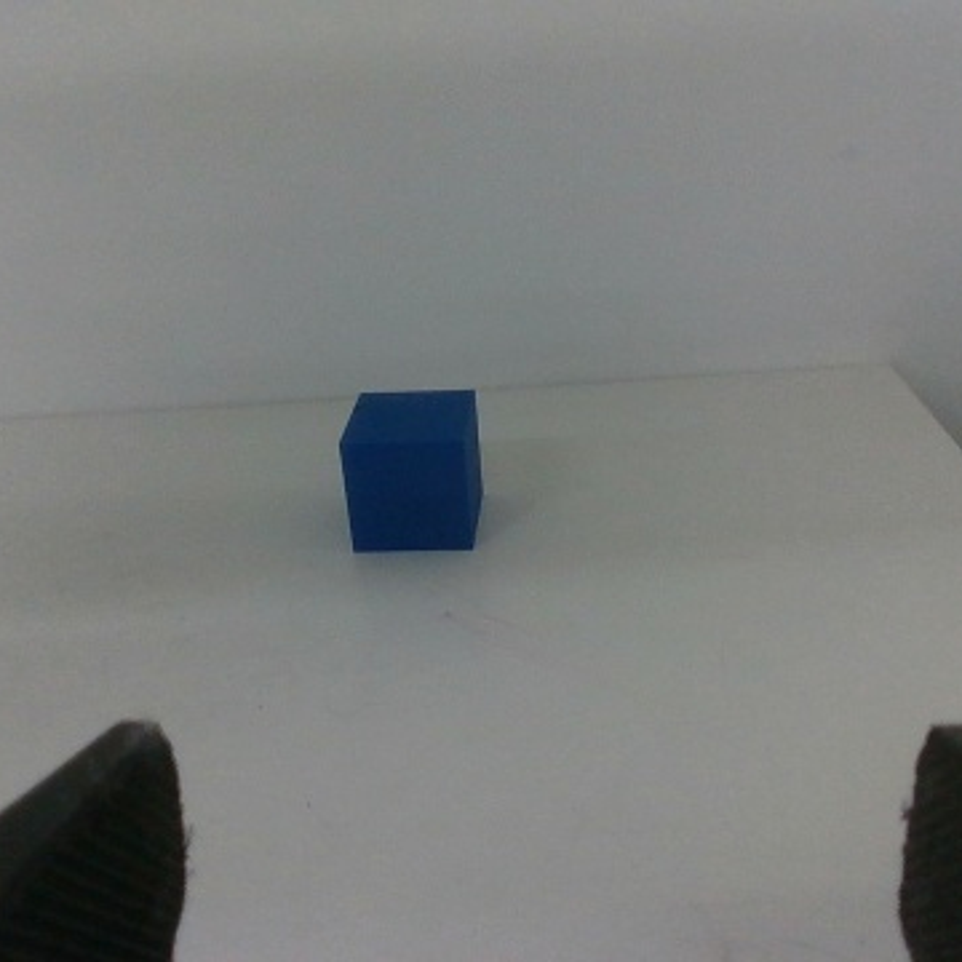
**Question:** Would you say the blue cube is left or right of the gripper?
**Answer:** Left.

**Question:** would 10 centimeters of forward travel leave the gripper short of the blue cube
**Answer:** Yes.

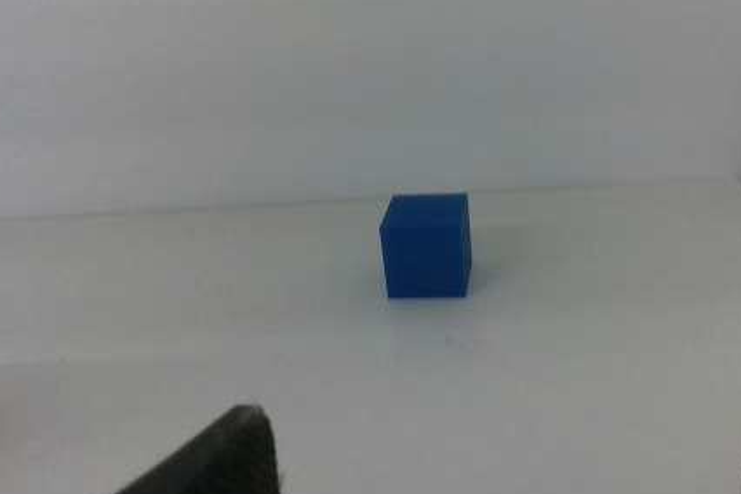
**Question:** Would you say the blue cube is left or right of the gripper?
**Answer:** Left.

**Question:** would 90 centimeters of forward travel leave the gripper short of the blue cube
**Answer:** No.

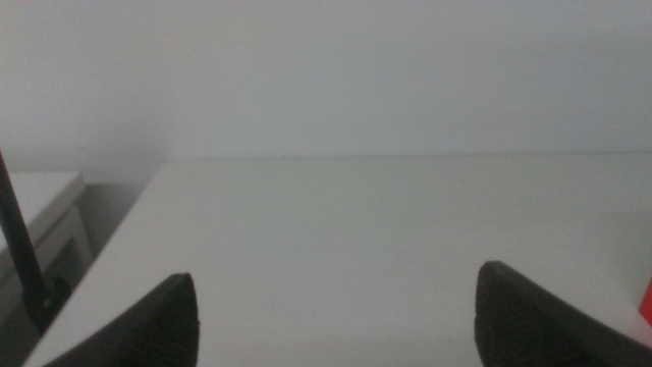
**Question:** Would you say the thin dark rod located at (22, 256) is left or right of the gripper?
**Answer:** Left.

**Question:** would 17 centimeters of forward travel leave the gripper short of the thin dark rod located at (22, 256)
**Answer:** Yes.

